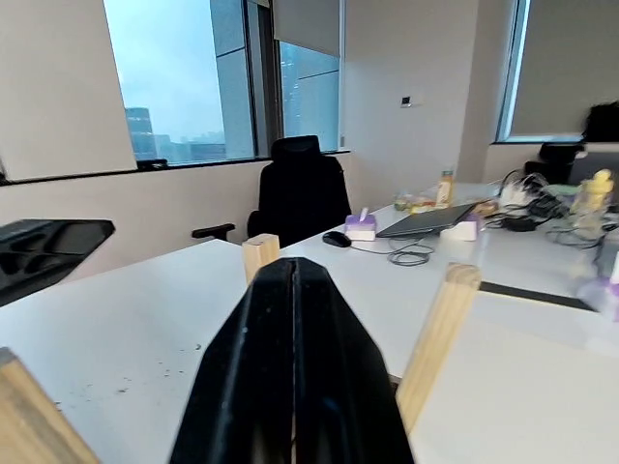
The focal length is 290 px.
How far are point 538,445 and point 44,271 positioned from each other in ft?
1.468

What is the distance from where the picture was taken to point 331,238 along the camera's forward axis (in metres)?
0.918

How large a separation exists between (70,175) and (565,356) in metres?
1.487

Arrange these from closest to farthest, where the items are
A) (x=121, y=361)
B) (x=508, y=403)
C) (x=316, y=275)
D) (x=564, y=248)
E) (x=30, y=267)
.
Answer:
(x=316, y=275) → (x=30, y=267) → (x=508, y=403) → (x=121, y=361) → (x=564, y=248)

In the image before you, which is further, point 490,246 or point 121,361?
point 490,246

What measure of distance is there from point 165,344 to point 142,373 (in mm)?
63

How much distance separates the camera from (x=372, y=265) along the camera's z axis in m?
0.755

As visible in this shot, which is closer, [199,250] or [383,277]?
[383,277]

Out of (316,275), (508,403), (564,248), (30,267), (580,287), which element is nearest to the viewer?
(316,275)

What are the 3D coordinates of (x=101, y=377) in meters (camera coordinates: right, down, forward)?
(-0.286, 0.186, 0.422)

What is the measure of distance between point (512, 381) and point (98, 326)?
0.671m

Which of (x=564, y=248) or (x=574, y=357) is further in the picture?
(x=564, y=248)

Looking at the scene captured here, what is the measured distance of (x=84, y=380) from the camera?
417 millimetres

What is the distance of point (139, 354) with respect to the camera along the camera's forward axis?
468 millimetres

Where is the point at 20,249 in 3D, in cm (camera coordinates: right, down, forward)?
(-11.8, 0.1, 12.3)

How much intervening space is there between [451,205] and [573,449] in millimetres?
1056

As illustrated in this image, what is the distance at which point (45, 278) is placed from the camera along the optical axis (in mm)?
132

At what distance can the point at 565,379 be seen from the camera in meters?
0.385

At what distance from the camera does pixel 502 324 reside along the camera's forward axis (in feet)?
1.656

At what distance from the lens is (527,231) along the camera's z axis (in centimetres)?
97.1

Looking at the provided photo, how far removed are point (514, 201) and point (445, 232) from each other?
0.502m

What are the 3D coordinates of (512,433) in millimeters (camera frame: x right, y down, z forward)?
(231, 202, 319)

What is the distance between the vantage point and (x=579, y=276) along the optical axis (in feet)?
2.144
